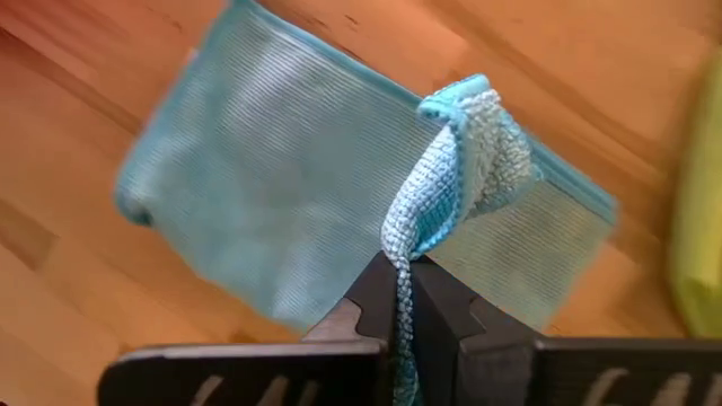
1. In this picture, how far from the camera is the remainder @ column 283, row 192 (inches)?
8.2 in
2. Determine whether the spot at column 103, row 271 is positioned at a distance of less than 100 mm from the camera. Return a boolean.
False
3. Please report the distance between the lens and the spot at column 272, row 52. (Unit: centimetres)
19.5 cm
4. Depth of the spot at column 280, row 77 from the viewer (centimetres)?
19.7 cm
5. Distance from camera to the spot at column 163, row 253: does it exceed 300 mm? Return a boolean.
False
